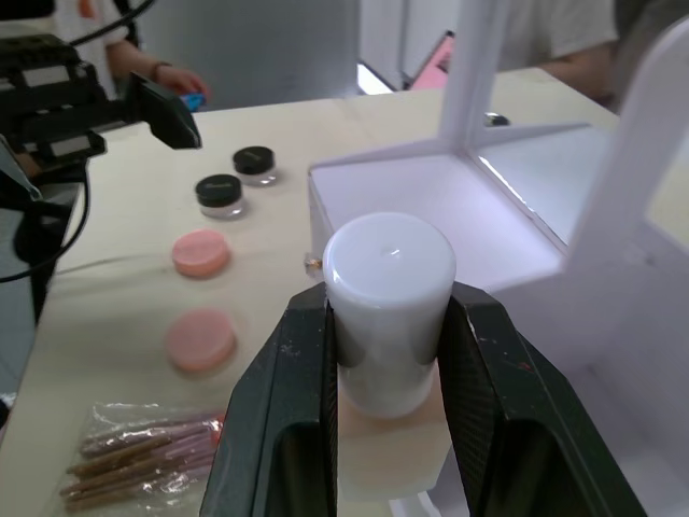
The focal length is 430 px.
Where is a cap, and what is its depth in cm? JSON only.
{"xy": [252, 161], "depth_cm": 51.8}
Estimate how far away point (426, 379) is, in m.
0.095
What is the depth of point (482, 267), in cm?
24.3
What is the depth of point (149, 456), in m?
0.278
